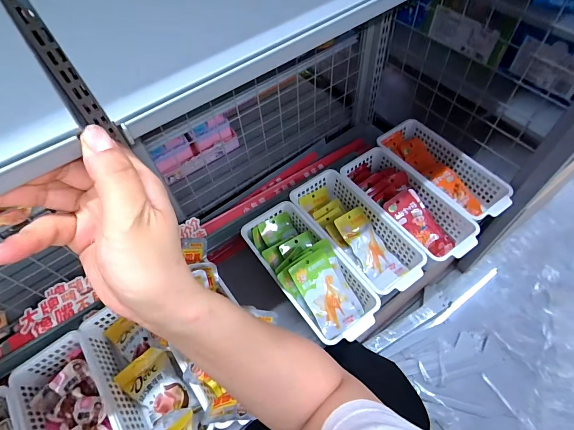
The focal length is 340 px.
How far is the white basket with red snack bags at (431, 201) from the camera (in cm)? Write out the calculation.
Endpoints: (363, 154), (466, 253)
Real span ≈ 31.4 cm
Apparent span = √((466 − 363)² + (253 − 154)²) = 143 px
Distance from the camera = focal length × real span / apparent span = 340 × 31.4 / 143 = 74.7 cm
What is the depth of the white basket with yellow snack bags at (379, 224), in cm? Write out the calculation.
Endpoints: (312, 178), (411, 285)
Real span ≈ 30.9 cm
Apparent span = √((411 − 312)² + (285 − 178)²) = 146 px
Distance from the camera = focal length × real span / apparent span = 340 × 30.9 / 146 = 72.0 cm
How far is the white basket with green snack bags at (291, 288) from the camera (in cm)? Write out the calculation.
Endpoints: (266, 212), (361, 334)
Real span ≈ 30.3 cm
Apparent span = √((361 − 266)² + (334 − 212)²) = 155 px
Distance from the camera = focal length × real span / apparent span = 340 × 30.3 / 155 = 66.5 cm
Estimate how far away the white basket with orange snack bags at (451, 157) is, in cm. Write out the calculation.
Endpoints: (389, 130), (503, 211)
Real span ≈ 32.6 cm
Apparent span = √((503 − 389)² + (211 − 130)²) = 140 px
Distance from the camera = focal length × real span / apparent span = 340 × 32.6 / 140 = 79.2 cm
